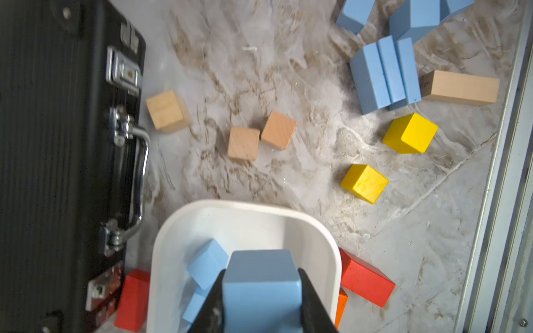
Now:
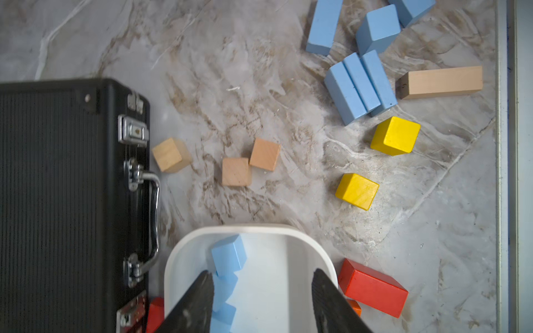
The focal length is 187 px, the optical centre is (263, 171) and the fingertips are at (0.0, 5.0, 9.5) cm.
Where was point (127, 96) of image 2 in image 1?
[120, 25]
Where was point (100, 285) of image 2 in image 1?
[70, 251]
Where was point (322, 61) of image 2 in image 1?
[351, 39]
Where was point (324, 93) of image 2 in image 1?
[347, 75]
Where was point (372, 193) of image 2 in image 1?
[380, 187]
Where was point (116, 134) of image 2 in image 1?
[103, 70]
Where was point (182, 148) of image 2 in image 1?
[183, 105]
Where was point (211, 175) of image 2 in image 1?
[212, 144]
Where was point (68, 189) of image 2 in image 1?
[32, 129]
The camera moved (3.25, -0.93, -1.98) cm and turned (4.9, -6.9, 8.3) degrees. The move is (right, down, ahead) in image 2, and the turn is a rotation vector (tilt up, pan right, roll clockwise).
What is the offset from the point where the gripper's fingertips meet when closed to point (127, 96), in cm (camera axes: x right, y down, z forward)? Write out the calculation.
Match in image 1: (120, 25)
Lens distortion: small, but non-square pixels can throw off triangulation
Depth by eye ≈ 20.7 cm
Right of the camera ≈ -15.1 cm
Down from the camera ≈ -7.8 cm
From the fingertips = (right, down, depth) - fingertips = (-15.1, -7.8, 20.7) - (0.0, 5.0, 9.5) = (-15.1, -12.8, 11.2) cm
Between the fingers? no
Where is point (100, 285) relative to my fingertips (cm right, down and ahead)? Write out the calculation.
Match in image 1: (70, 251)
Lens distortion: small
With the camera's turn undone = (70, 251) rotated by (-4.9, 6.9, -8.3) degrees = (118, 285)
Shift in x = 118 - 100 = 18 px
Pixels from centre = 118 - 263 = -145 px
Depth = (focal length · move right - pixels from centre · move ahead) / shift = (187 · 3.25 - (-145) · (-1.98)) / 18 = (607.75 - 287.1) / 18 = 320.65 / 18 = 17.8 cm
Right of the camera ≈ -15.6 cm
Down from the camera ≈ 10.2 cm
From the fingertips = (right, down, depth) - fingertips = (-15.6, 10.2, 17.8) - (0.0, 5.0, 9.5) = (-15.6, 5.2, 8.3) cm
Between the fingers? no
